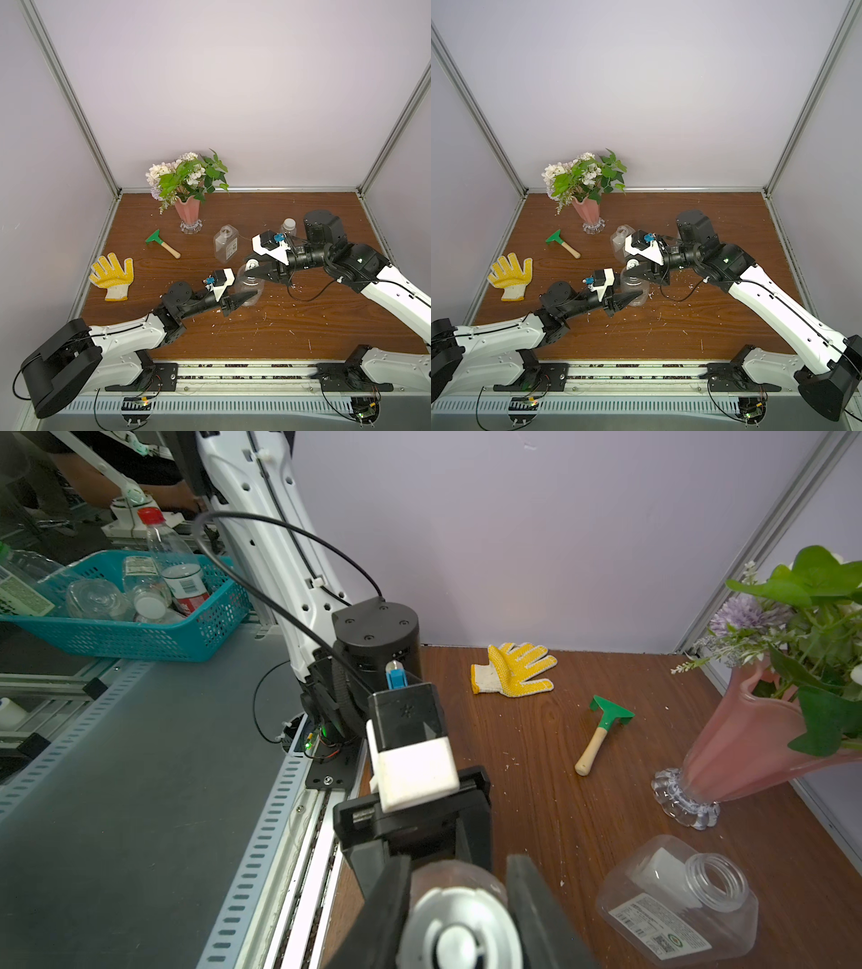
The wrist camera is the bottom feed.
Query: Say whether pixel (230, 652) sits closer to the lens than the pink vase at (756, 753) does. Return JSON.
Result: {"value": false}
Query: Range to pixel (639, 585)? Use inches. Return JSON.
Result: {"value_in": 25.0}
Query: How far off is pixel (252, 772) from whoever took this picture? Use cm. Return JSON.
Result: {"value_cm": 48.2}
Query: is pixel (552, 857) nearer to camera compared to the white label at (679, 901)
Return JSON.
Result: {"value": false}
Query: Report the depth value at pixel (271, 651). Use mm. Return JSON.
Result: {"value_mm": 679}
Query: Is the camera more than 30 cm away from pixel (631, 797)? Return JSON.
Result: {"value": true}
